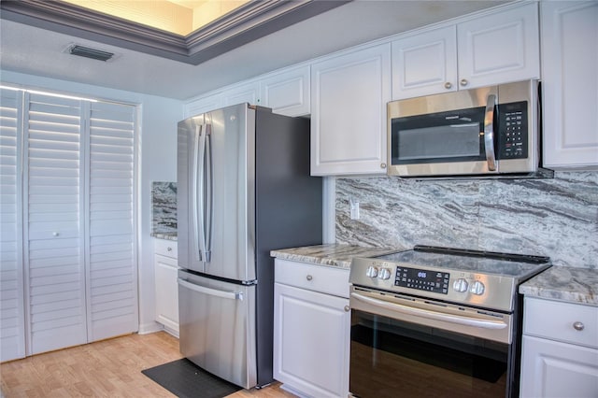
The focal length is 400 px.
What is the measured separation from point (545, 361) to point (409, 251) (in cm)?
93

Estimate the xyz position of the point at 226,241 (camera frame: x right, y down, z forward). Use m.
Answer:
(-0.46, 0.27, 2.52)

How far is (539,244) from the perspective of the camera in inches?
79.3

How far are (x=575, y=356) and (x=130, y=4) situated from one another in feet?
9.64

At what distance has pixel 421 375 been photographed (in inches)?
70.0

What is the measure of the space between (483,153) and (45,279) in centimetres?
322

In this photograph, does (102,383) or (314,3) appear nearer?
(314,3)

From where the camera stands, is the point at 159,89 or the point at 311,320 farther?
the point at 159,89

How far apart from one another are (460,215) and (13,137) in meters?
3.18

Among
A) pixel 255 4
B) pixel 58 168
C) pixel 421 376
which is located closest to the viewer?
pixel 421 376

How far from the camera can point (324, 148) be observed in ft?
8.52

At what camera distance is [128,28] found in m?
2.35

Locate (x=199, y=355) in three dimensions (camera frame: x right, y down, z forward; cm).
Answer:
(-69, 109, 277)

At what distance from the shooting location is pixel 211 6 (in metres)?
2.72

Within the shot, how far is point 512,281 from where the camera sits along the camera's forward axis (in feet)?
4.99

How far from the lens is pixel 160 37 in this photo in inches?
97.7

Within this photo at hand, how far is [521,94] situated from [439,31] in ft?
1.95

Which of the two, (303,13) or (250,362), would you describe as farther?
(250,362)

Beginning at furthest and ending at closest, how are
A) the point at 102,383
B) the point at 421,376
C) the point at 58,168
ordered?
1. the point at 58,168
2. the point at 102,383
3. the point at 421,376

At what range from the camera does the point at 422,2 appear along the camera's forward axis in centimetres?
188

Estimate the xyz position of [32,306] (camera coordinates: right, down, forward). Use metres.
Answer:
(-2.04, 0.83, 3.05)

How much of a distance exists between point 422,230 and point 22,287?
2.93 metres

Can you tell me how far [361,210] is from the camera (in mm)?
2736
